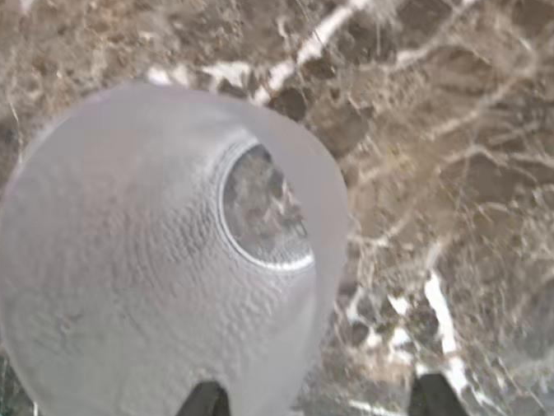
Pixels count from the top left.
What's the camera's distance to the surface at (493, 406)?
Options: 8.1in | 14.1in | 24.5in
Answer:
8.1in
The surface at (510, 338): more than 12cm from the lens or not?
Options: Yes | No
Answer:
Yes
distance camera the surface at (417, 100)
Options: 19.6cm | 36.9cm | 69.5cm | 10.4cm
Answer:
19.6cm
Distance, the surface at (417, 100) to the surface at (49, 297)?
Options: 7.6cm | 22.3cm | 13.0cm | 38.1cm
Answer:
13.0cm
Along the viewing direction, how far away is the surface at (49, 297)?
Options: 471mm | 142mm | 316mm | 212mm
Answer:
142mm
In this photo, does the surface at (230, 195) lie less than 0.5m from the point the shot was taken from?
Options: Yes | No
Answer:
Yes
